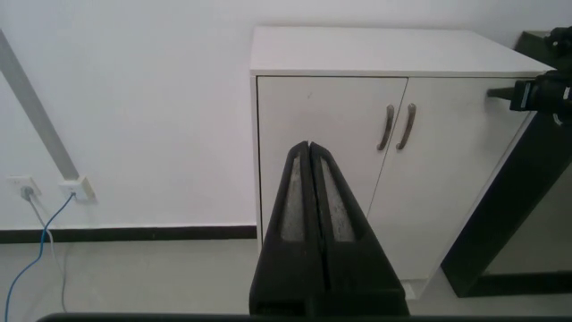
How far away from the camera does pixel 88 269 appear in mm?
991

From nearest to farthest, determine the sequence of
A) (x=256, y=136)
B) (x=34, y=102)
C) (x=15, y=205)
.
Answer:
1. (x=256, y=136)
2. (x=34, y=102)
3. (x=15, y=205)

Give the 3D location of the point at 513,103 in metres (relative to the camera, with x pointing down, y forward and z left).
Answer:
(-0.094, 0.443, -0.349)

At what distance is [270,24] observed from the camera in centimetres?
64.6

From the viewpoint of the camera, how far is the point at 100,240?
3.447 feet

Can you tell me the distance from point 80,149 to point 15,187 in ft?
0.94

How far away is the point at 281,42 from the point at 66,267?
1.04 metres

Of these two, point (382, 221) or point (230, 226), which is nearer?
point (382, 221)

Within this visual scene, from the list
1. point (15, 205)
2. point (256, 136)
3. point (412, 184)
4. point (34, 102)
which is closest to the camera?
point (256, 136)

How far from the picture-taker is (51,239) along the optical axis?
3.290 ft

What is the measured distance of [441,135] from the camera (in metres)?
0.53

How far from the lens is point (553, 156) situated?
1.978 ft

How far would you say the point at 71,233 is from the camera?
3.373 ft

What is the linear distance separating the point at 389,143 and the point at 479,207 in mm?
474

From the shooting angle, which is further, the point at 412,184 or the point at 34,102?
the point at 34,102

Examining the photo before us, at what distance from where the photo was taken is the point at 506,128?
1.737 ft

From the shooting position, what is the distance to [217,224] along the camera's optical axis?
1044 mm

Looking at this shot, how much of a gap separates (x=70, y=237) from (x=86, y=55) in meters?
0.70

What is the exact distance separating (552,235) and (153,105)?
1095 mm

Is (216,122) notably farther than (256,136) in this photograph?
Yes

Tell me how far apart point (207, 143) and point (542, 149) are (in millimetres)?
800

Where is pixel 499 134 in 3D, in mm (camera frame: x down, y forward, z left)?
(-56, 537, -395)

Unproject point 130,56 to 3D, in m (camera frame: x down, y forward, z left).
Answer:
(-0.249, 0.672, 0.355)
